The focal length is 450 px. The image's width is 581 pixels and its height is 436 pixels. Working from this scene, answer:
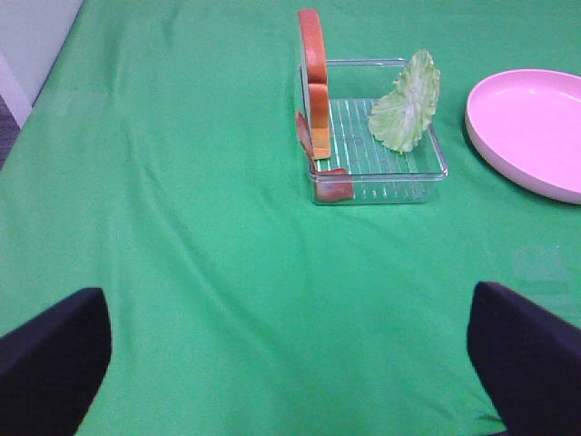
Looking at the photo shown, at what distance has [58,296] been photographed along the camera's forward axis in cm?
38.7

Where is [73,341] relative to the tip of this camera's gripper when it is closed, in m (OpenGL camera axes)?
(-0.048, 0.000, 0.020)

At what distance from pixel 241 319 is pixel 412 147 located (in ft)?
0.860

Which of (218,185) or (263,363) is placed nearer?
(263,363)

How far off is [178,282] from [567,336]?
34.7cm

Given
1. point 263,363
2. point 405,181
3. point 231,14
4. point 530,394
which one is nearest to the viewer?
point 530,394

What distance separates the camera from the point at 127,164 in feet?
1.603

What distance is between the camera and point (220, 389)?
34.1cm

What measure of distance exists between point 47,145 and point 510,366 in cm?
52.3

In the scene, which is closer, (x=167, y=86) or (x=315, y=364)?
(x=315, y=364)

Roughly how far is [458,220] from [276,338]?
21.8 centimetres

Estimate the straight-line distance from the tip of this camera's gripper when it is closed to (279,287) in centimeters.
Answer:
28.0

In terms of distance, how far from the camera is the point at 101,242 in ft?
1.385

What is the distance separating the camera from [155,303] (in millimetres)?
384

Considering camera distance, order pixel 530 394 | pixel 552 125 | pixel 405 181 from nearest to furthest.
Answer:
pixel 530 394
pixel 405 181
pixel 552 125

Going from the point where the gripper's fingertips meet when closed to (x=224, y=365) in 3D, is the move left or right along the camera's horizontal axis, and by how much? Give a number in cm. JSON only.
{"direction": "left", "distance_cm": 5.0}

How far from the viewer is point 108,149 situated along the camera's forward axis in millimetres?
503

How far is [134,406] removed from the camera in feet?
1.092

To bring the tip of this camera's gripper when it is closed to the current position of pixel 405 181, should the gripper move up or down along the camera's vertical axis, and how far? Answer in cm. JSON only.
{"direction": "up", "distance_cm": 4.8}

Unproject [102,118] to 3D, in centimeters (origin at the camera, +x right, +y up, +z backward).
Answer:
(-22.2, 9.5, -53.6)

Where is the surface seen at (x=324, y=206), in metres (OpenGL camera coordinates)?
(0.036, -0.009, -0.456)

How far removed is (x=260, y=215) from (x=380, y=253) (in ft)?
0.401

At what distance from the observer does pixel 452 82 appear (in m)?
0.597

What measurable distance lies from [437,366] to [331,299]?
0.097m

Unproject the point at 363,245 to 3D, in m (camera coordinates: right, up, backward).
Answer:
(0.071, -0.045, -0.427)

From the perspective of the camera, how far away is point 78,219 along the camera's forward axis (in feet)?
1.443
